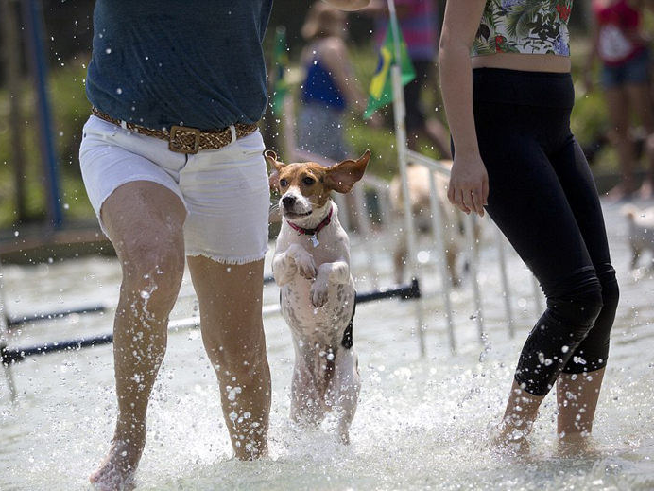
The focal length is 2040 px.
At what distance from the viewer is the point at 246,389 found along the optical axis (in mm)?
6728

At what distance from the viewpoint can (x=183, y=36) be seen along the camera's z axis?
6041mm

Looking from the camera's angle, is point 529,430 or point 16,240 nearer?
point 529,430

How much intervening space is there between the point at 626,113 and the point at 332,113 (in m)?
5.99

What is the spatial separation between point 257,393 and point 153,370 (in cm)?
73

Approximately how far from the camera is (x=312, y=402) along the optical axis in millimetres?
7672

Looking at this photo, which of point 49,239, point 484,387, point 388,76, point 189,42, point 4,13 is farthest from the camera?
point 4,13

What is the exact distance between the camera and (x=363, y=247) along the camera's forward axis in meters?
16.7

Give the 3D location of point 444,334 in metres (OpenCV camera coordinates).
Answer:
(0.71, 0.53, 12.22)

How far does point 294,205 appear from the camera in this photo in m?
7.43

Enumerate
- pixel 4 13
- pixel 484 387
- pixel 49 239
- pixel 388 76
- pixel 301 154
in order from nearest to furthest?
pixel 484 387
pixel 388 76
pixel 301 154
pixel 49 239
pixel 4 13

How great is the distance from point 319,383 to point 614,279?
165 centimetres

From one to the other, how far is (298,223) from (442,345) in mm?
3872

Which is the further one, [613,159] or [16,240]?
[613,159]

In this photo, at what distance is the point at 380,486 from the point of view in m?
6.05

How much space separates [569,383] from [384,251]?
1195cm

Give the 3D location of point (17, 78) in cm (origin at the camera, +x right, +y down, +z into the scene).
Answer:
(-407, -220, 2680)

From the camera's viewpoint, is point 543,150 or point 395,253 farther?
point 395,253

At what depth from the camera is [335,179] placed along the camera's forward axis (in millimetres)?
7594

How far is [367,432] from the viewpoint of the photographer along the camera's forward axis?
784 cm

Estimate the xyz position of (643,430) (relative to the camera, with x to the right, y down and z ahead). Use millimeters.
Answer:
(1103, 646, 7108)

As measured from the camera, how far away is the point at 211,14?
6.07 meters

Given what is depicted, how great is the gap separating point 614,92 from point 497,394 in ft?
39.2
